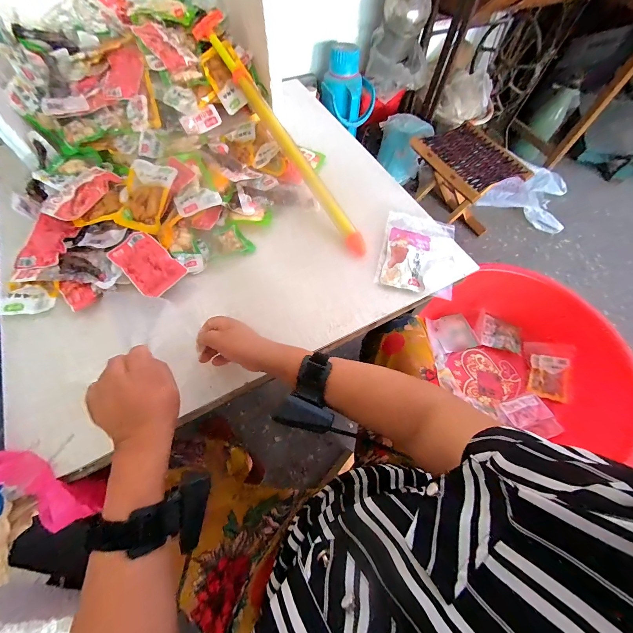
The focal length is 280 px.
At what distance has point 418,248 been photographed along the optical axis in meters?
0.534

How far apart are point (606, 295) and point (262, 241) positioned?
139.7cm

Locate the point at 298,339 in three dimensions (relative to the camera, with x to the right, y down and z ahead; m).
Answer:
(-0.030, 0.039, 0.456)

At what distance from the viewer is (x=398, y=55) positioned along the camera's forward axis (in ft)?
3.278

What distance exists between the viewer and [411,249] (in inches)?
20.90

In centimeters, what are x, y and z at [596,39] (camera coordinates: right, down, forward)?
(112.6, -111.2, 111.0)

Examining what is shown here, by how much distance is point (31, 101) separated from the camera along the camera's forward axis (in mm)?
538

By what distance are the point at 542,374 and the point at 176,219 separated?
3.751 ft

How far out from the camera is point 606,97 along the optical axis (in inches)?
43.13

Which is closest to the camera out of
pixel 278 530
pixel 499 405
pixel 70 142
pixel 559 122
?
pixel 278 530

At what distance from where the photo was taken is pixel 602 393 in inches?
32.12

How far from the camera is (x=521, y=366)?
3.022ft

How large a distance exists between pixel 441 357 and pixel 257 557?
767 mm

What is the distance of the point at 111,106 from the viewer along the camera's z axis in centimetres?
59.2

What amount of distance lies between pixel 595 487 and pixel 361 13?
1.499 m

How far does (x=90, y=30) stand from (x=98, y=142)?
287 millimetres

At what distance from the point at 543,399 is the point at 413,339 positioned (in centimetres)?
72.0

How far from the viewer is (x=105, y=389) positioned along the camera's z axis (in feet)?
0.896

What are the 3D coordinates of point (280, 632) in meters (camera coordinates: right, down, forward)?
(-0.026, 0.230, 0.201)

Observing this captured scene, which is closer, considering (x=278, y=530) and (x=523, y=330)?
(x=278, y=530)

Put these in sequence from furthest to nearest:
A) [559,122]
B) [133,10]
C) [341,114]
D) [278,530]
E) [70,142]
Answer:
[559,122] → [341,114] → [133,10] → [70,142] → [278,530]

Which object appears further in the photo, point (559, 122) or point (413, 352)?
point (559, 122)

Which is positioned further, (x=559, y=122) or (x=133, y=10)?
(x=559, y=122)
